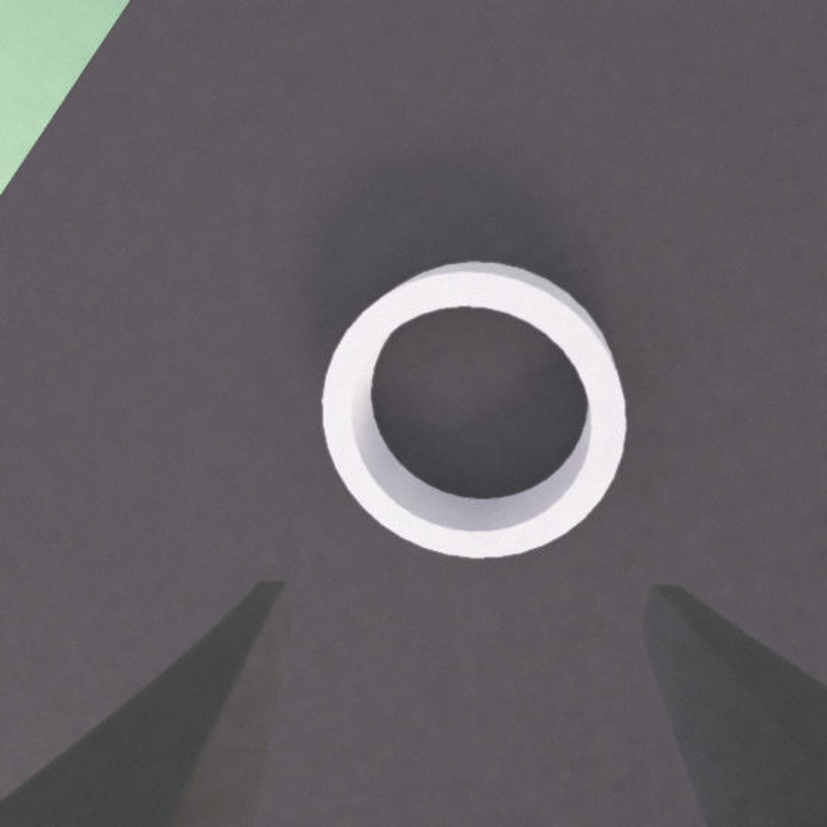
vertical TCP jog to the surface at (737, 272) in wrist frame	up: 5 centimetres
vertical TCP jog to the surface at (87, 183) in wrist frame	up: 7 centimetres
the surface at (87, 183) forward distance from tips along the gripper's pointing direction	14 centimetres
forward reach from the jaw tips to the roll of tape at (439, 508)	10 centimetres
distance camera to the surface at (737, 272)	20 centimetres
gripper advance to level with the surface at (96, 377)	14 centimetres
